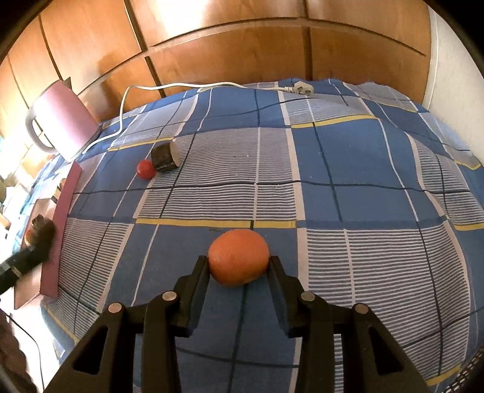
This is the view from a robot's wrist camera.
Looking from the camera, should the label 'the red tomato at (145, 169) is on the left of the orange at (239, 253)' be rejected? no
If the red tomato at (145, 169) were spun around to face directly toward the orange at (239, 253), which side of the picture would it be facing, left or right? right
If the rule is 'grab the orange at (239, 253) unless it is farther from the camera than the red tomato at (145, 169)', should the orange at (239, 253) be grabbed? yes
